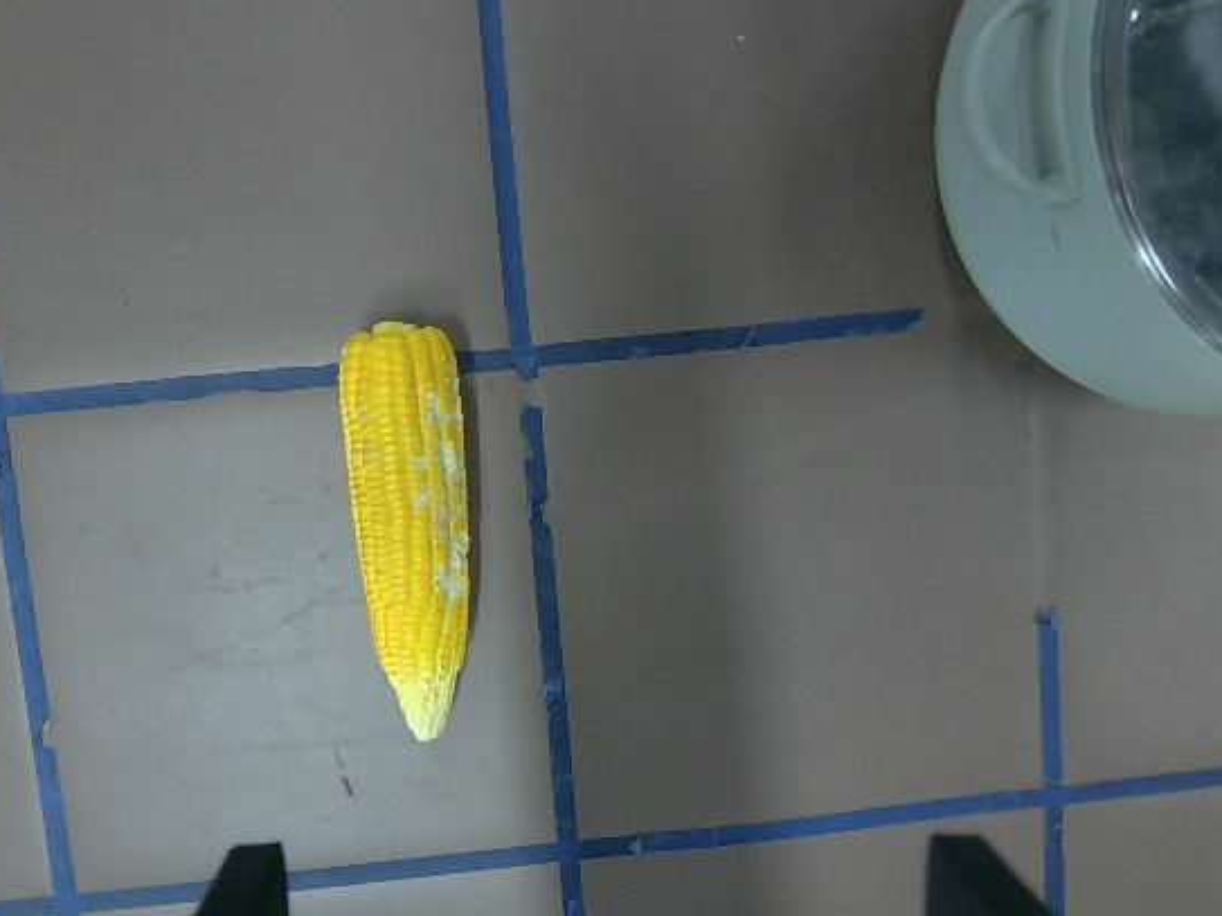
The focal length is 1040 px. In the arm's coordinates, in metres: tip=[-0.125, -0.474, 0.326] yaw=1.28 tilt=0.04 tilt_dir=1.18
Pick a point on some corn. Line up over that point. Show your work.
Corn: at (399, 367)
Going straight down, the gripper lands at: (514, 533)
Error right in the picture ~ -0.049 m
Error up in the picture ~ 0.078 m
Picture right, in the arm's axes = (cos(yaw), sin(yaw)) = (cos(1.28), sin(1.28)) = (0.287, 0.958)
Picture up, in the arm's axes = (-sin(yaw), cos(yaw)) = (-0.958, 0.287)
Move = error right * picture right + error up * picture up = -0.049 * (0.287, 0.958) + 0.078 * (-0.958, 0.287) = (-0.089, -0.025) m
Goal = tip + move = (-0.125, -0.474) + (-0.089, -0.025) = (-0.214, -0.499) m
Distance to move = sqrt((-0.089)**2 + (-0.025)**2) = 0.092 m
Already lined up (within 0.02 m)? 0.092 >= 0.02, so no
